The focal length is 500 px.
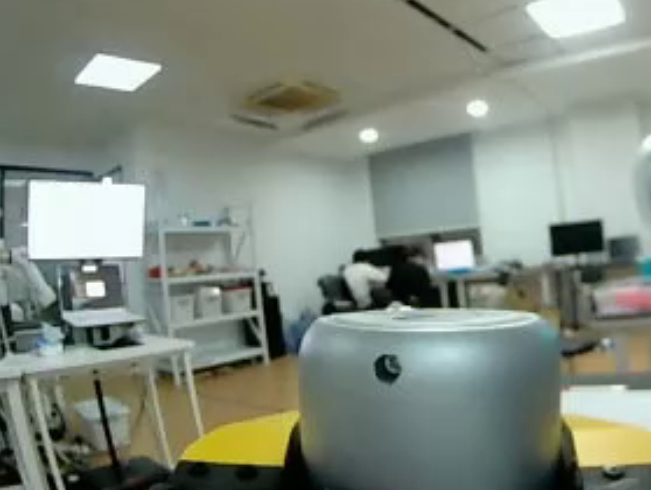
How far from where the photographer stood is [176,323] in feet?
15.04

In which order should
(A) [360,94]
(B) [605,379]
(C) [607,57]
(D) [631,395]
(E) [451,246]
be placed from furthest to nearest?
(E) [451,246]
(A) [360,94]
(C) [607,57]
(B) [605,379]
(D) [631,395]

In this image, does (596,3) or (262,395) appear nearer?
(596,3)

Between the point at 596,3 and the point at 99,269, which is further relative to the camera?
the point at 596,3

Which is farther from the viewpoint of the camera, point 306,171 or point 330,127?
point 306,171

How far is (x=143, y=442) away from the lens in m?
2.88

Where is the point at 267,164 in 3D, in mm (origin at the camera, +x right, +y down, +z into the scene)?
(-694, -917, 5696)

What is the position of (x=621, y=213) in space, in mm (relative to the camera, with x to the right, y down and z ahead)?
(2897, -281, 4245)

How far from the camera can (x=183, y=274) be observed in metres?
4.82

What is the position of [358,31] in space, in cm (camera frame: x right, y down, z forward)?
(18.5, -151.0, 328.9)

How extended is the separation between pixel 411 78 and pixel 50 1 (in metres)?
3.08

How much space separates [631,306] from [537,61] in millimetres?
2954

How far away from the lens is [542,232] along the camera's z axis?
188.69 inches

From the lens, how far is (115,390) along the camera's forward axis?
4.13 metres

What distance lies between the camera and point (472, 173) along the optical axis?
5.27 m

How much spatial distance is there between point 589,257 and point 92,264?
4.26m

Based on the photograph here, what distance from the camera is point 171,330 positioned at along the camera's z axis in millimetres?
4508

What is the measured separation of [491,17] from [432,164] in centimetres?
257.3

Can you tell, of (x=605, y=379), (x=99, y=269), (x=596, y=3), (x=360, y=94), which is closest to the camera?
(x=605, y=379)

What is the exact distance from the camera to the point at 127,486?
207.3 cm

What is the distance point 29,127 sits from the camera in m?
4.41

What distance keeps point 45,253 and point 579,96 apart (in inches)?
186.22

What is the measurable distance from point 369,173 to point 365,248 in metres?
0.94
